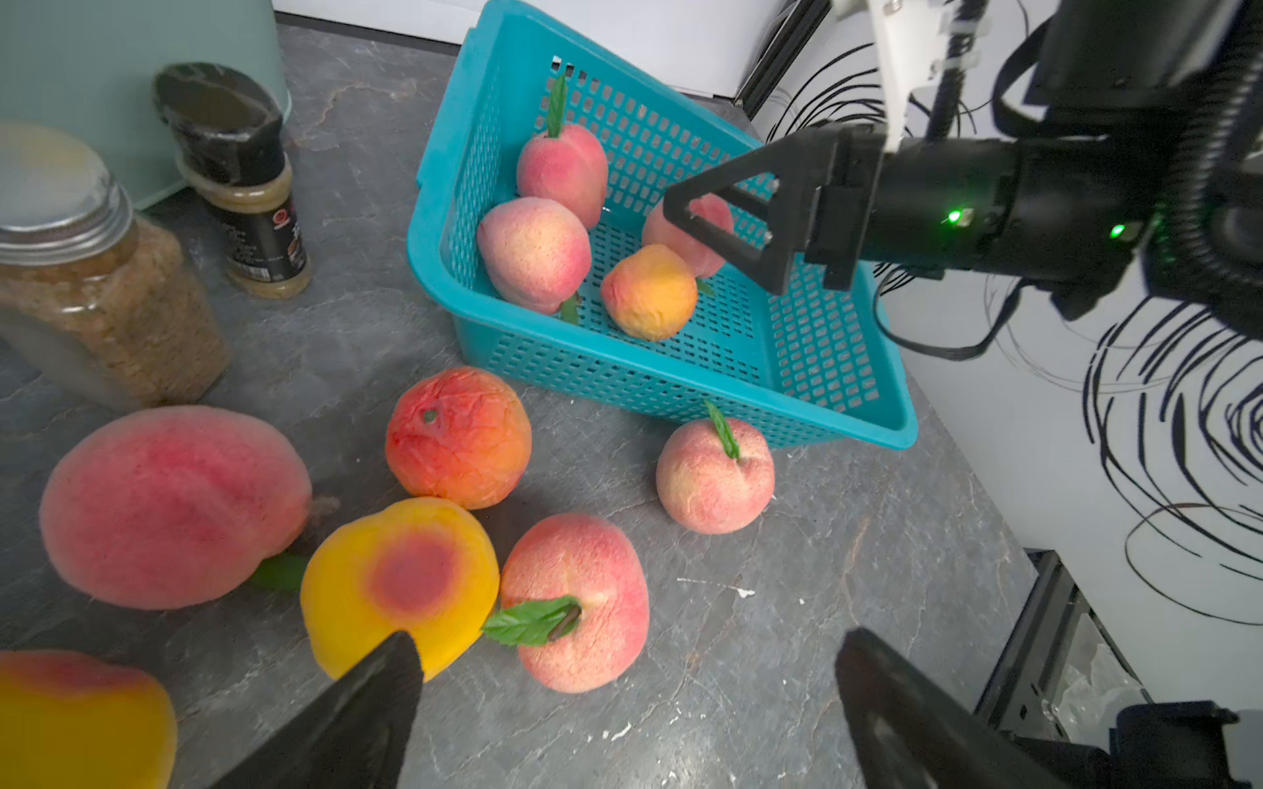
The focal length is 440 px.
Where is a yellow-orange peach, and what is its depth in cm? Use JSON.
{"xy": [651, 283], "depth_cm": 31.5}
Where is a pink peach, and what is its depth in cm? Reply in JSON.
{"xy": [533, 239], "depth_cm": 27.5}
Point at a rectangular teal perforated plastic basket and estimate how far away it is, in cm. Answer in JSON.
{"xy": [791, 359], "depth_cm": 42.3}
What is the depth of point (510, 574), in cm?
21.0
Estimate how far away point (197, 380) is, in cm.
21.1
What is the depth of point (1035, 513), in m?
0.56
